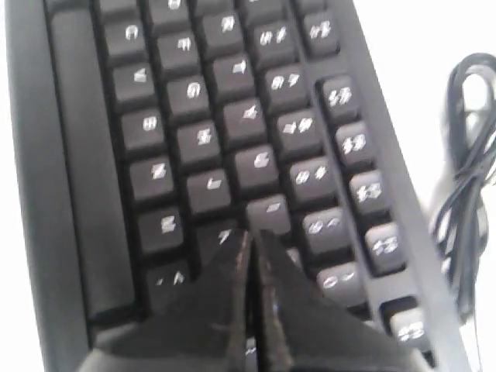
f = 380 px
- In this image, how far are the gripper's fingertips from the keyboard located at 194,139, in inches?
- 2.2 inches.
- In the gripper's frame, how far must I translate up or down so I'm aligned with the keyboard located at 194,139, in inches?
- Up 1.3 inches.
